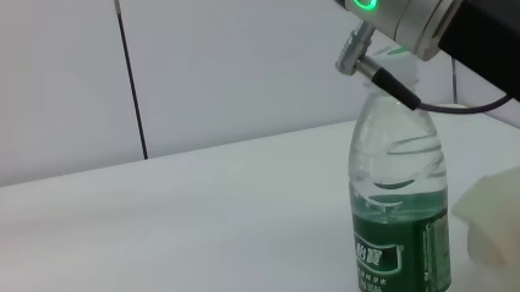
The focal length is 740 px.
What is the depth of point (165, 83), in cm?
85.2
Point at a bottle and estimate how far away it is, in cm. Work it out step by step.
Position in the image: (397, 160)
Endpoints: (353, 214), (446, 210)
Apparent size = √((446 − 353)² + (214 − 210)²) = 93 px
Real size ≈ 5.5 cm
Distance = focal length × real size / apparent size = 740 × 5.5 / 93 = 43.8 cm
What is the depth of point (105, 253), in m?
0.620
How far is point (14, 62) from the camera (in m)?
0.794
